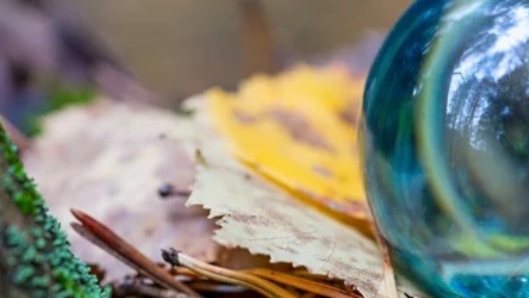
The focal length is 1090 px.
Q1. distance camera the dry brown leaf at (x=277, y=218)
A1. Maybe 154 mm.

